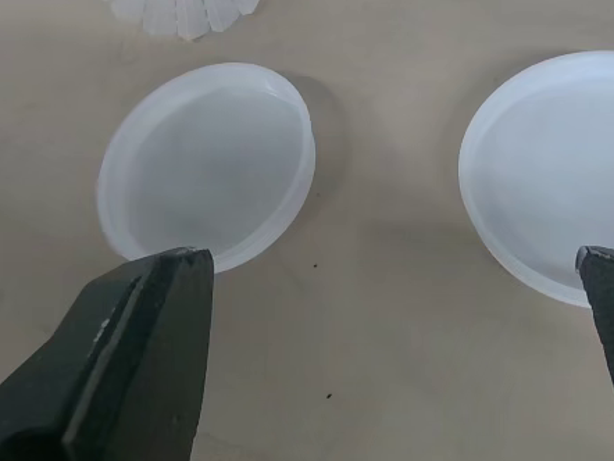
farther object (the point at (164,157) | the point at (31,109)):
The point at (31,109)
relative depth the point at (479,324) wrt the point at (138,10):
-2.7 inches
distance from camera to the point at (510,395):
4.4 inches
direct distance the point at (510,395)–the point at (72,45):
7.4 inches
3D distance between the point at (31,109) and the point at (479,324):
6.6 inches
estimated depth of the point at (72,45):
8.0 inches
